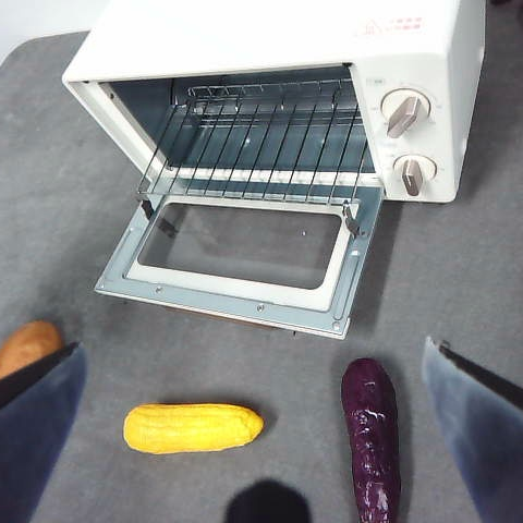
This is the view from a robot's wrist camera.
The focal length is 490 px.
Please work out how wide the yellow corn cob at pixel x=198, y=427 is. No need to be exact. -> Approximately 0.04 metres
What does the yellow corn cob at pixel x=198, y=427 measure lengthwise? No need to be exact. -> Approximately 0.13 metres
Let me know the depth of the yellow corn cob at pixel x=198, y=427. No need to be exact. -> Approximately 0.43 metres
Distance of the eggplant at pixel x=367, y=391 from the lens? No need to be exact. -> Approximately 0.40 metres
